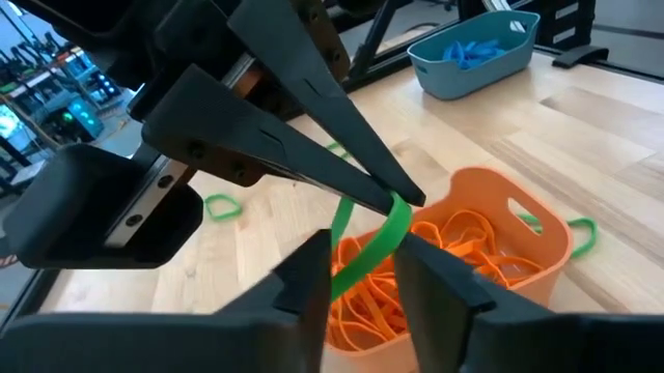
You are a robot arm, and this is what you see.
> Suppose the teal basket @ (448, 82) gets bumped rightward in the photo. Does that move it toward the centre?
No.
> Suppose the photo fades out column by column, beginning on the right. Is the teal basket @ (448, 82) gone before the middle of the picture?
Yes.
